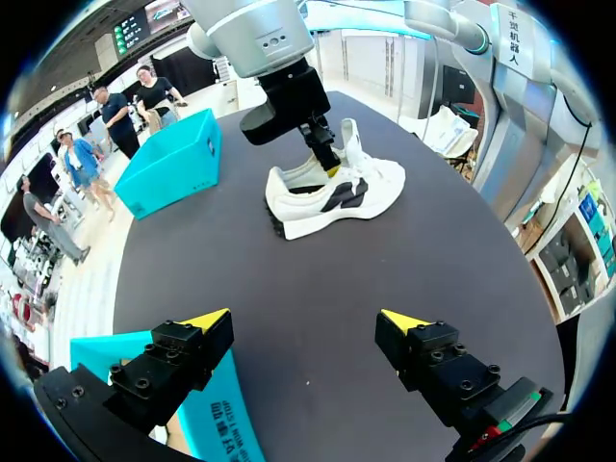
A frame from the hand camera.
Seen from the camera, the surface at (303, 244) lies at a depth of 359 millimeters.
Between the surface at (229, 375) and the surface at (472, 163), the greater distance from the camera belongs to the surface at (472, 163).
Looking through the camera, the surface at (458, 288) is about 271 millimeters away.
